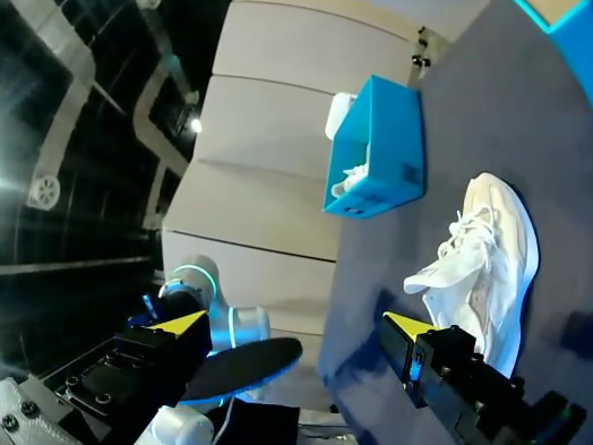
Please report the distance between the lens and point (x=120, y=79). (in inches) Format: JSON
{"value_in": 105.0}
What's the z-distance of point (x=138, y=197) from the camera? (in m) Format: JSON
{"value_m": 4.319}
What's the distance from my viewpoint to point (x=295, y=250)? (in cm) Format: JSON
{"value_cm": 175.1}
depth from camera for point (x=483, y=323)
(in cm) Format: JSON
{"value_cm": 16.1}
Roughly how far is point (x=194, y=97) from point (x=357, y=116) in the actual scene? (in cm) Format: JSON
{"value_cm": 507.3}
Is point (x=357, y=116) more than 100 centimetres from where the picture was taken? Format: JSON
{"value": false}
